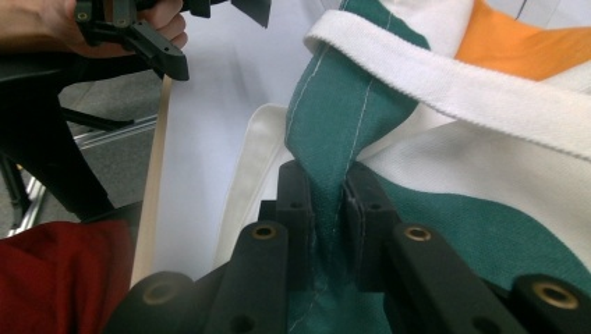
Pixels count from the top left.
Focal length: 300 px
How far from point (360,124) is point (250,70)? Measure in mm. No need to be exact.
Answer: 237
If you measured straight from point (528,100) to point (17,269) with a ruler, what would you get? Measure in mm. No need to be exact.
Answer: 388
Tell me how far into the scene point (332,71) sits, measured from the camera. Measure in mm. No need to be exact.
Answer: 112
